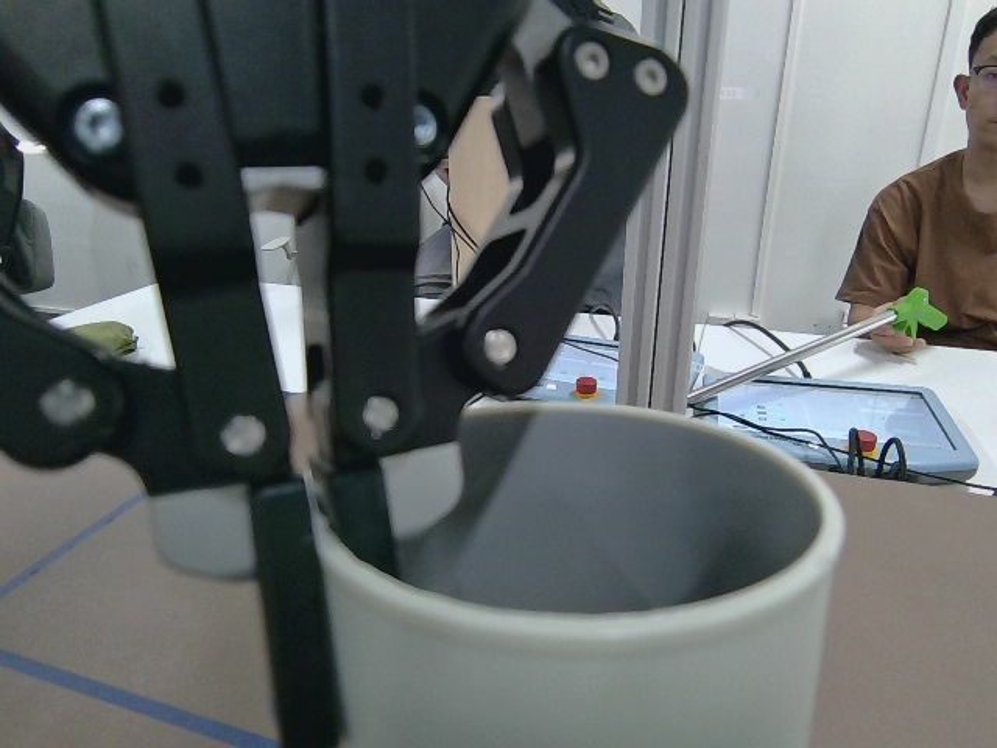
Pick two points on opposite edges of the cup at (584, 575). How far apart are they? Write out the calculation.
True size ≈ 6.8 cm
Endpoints: (324, 575), (831, 575)
Apparent size = 831 - 324 = 507 px
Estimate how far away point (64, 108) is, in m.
0.083
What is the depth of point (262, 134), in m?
0.092
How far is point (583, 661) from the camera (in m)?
0.084
